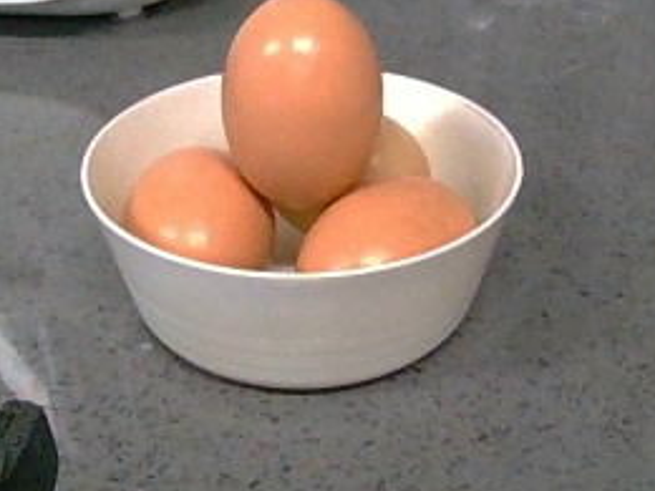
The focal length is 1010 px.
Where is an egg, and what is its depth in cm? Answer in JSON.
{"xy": [195, 207], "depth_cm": 26.5}
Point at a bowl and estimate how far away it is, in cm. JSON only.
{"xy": [278, 328], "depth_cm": 23.9}
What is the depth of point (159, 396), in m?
0.26
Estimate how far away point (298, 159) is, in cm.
26.0
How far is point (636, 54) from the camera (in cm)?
47.2
